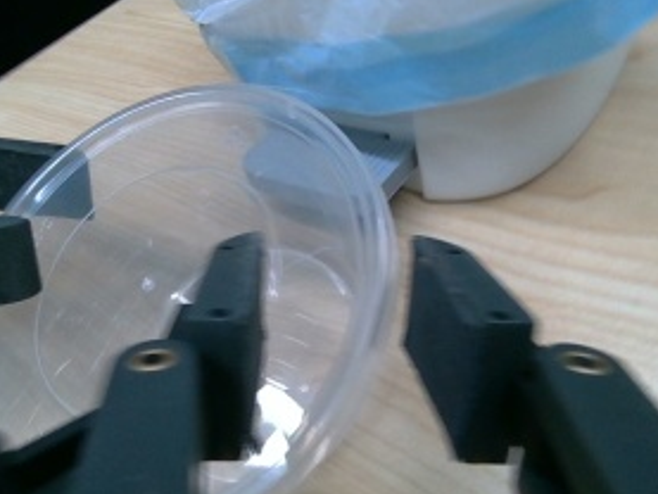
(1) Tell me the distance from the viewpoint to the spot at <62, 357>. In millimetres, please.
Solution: 160 millimetres.
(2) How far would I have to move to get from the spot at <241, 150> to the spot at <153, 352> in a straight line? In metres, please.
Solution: 0.115 metres.
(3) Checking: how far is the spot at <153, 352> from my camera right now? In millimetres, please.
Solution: 70 millimetres.
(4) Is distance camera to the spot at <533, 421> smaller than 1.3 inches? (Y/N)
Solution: N.
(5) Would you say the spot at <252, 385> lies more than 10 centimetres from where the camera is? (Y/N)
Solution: N.
